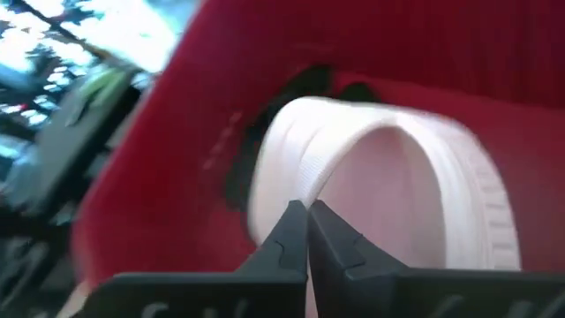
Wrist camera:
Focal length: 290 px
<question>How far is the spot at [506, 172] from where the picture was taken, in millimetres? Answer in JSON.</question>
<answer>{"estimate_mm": 282}</answer>
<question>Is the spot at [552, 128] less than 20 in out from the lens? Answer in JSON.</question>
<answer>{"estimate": true}</answer>
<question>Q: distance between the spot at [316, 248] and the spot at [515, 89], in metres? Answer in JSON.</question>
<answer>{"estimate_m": 0.306}</answer>
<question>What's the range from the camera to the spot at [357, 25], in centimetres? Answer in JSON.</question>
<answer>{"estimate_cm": 32.2}</answer>
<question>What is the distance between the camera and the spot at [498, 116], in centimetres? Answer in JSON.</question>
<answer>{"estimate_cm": 30.2}</answer>
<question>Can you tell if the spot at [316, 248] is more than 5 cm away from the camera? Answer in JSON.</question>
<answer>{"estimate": true}</answer>
